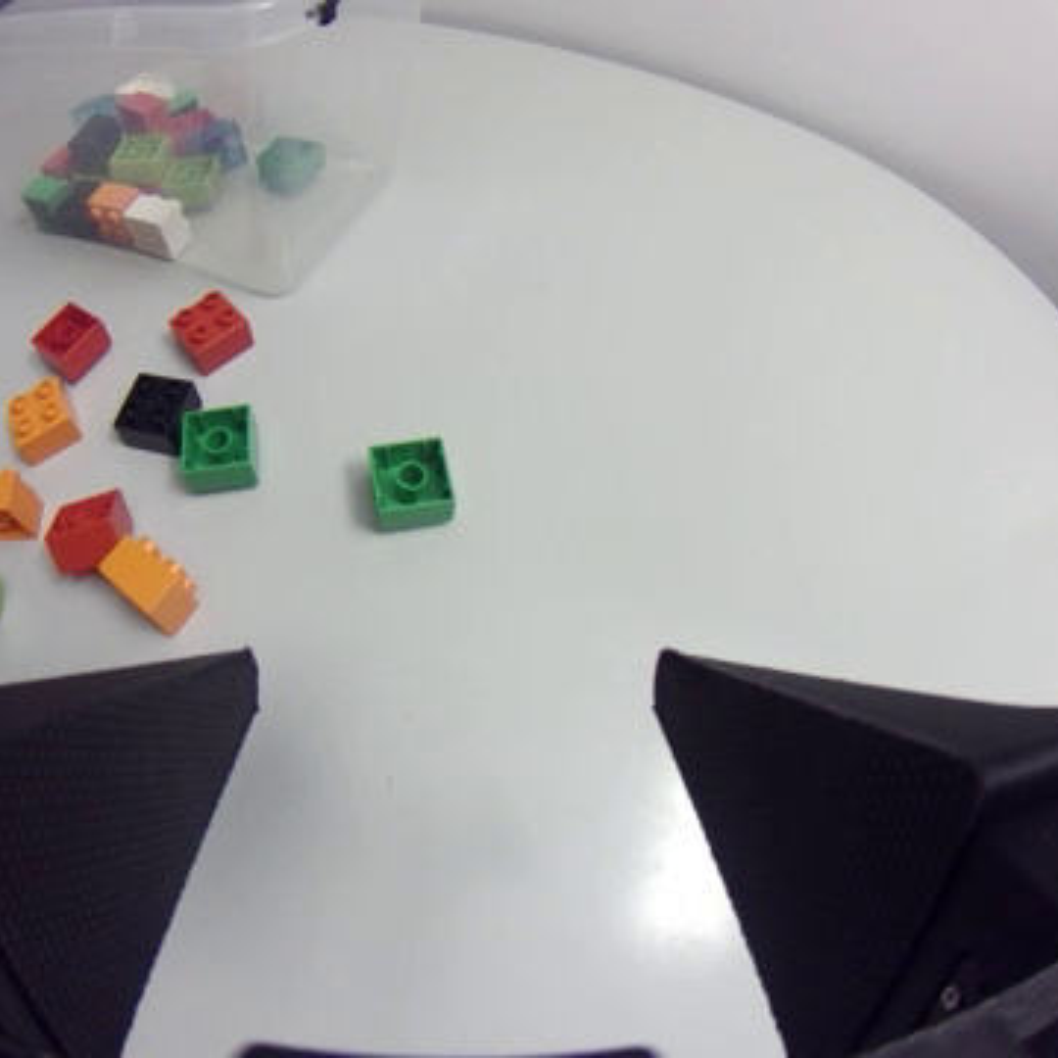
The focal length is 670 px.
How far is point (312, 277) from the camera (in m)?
0.35
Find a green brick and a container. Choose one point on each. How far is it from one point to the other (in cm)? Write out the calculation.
Green brick: pixel (415, 501), depth: about 28.2 cm
Container: pixel (286, 69), depth: about 22.5 cm
Difference in the image plane: about 18.3 cm
Depth difference = 28.2 - 22.5 = 5.7 cm
Distance = sqrt(difference in the image plane^2 + depth difference^2) = sqrt(18.3^2 + 5.7^2) = 19.2 cm
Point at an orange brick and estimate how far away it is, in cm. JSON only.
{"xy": [148, 577], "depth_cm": 23.7}
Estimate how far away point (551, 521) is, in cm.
29.3
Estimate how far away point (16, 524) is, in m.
0.26
